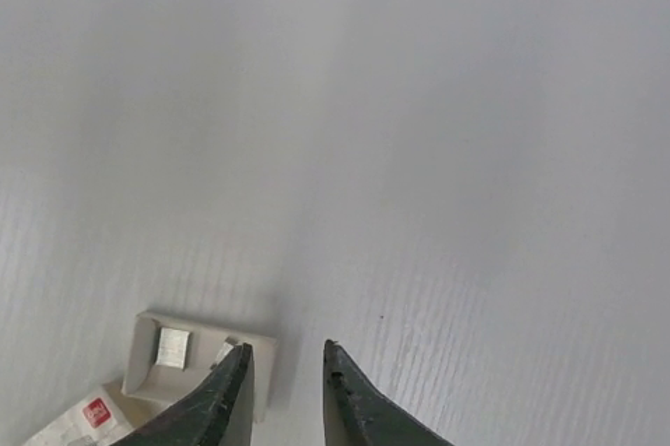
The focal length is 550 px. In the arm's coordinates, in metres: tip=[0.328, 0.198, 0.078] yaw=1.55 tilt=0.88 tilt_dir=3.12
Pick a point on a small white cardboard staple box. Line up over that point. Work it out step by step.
Small white cardboard staple box: at (176, 353)
Going straight down, the gripper lands at: (289, 334)
Offset right in the image ≈ -0.043 m
Offset up in the image ≈ -0.007 m
Image right, in the arm's axes = (cos(yaw), sin(yaw)) = (cos(1.55), sin(1.55)) = (0.021, 1.000)
Image up, in the arm's axes = (-sin(yaw), cos(yaw)) = (-1.000, 0.021)
Move = offset right * image right + offset up * image up = -0.043 * (0.021, 1.000) + (-0.007) * (-1.000, 0.021) = (0.006, -0.043) m
Target = tip + move = (0.328, 0.198) + (0.006, -0.043) = (0.334, 0.155) m
Length of the move = sqrt(0.006^2 + (-0.043)^2) = 0.043 m
Lined up to begin with (within 0.02 m)? 0.043 >= 0.02, so no
